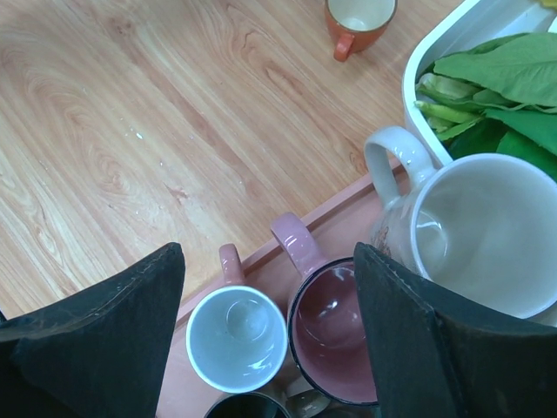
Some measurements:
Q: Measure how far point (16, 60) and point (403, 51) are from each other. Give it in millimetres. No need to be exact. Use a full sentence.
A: The distance of point (16, 60) from point (403, 51) is about 412 mm.
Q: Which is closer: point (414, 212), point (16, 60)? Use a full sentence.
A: Looking at point (414, 212) and point (16, 60), what sits nearer the lens is point (414, 212).
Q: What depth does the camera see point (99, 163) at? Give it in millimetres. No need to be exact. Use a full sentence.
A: Relative to the camera, point (99, 163) sits at a depth of 374 mm.
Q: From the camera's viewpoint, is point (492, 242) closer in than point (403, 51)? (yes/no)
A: Yes
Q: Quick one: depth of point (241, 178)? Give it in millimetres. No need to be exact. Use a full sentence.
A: Relative to the camera, point (241, 178) sits at a depth of 372 mm.
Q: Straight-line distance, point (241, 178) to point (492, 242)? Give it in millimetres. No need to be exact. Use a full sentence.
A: Between point (241, 178) and point (492, 242), the distance is 223 mm.
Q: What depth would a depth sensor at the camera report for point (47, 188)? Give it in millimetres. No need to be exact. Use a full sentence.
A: Looking through the camera, point (47, 188) is about 371 mm away.
